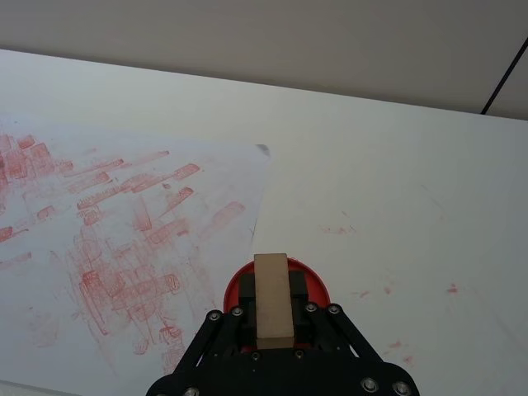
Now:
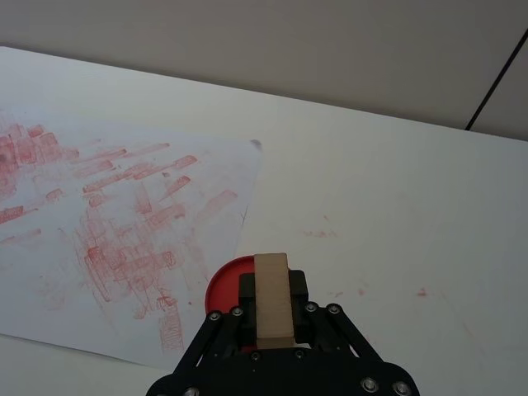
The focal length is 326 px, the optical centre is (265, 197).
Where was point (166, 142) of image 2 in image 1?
[166, 149]
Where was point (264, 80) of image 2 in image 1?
[270, 77]
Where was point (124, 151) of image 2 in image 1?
[121, 161]
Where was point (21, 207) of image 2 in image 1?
[10, 228]
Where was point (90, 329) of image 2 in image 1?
[85, 368]
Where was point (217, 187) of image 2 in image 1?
[223, 199]
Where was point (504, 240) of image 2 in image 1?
out of view
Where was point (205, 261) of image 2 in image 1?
[211, 284]
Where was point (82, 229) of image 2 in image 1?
[76, 251]
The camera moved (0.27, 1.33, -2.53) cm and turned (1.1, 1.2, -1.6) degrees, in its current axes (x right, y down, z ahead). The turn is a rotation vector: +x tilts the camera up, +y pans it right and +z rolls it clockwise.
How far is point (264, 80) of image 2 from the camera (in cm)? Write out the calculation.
In image 1: (270, 77)
Lens distortion: small
Without the rotation = (270, 77) rotated by (-1.1, -1.2, 1.6) degrees = (266, 84)
Shift in y = 84 - 80 = 4 px, too small to triangulate
Estimated depth ≈ 40.1 cm
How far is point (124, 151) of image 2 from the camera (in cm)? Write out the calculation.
In image 1: (121, 161)
Lens distortion: small
Without the rotation = (121, 161) rotated by (-1.1, -1.2, 1.6) degrees = (114, 163)
Shift in y = 163 - 151 = 12 px
Pixels from centre = 163 - 197 = -34 px
Depth = (focal length * move down - pixels from centre * move ahead) / shift = (326 * 1.33 - (-34) * (-2.53)) / 12 = (433.58 - 86.02) / 12 = 347.56 / 12 = 29.0 cm
